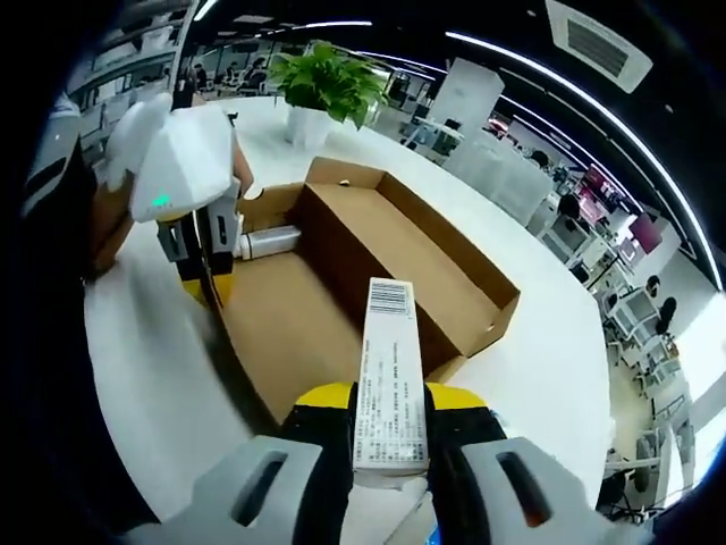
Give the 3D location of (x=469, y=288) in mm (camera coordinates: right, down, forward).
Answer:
(125, 17, 319)

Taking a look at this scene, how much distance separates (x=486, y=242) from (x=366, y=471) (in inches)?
23.86

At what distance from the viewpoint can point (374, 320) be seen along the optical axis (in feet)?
0.417

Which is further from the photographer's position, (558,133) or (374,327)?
(558,133)

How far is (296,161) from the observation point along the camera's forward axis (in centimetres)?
54.7

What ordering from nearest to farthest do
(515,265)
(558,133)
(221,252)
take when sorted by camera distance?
1. (221,252)
2. (515,265)
3. (558,133)

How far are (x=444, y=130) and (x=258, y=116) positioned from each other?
2947mm

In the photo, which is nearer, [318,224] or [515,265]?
[318,224]

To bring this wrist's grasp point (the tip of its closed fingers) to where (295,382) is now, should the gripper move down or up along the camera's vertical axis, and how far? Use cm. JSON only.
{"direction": "down", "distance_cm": 5.1}

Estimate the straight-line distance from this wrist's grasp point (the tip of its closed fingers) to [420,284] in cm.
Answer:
15.3

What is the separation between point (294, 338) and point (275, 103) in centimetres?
148.1

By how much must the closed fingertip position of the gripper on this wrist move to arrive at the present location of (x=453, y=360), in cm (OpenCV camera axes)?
(5.5, 2.0, 7.2)

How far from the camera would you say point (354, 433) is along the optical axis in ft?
0.255

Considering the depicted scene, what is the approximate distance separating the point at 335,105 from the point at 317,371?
643mm

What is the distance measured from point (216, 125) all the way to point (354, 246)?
0.650 feet

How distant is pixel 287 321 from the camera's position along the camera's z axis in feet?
0.849

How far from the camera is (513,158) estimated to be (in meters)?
0.835

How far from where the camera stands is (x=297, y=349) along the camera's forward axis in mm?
241

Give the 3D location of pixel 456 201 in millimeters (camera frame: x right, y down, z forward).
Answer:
(244, -239, 706)

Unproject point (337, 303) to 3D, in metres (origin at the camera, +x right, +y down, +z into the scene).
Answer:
(-0.053, 0.034, 0.299)

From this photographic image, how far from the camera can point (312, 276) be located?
1.033 ft

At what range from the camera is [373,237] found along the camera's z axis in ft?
0.948

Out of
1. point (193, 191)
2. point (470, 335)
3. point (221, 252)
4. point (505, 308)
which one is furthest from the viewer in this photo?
point (505, 308)

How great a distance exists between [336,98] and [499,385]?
2.439 ft

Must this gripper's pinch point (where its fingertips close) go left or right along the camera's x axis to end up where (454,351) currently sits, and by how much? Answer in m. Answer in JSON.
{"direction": "right", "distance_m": 0.057}

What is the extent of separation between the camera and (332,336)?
0.266 m

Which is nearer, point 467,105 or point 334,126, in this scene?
point 334,126
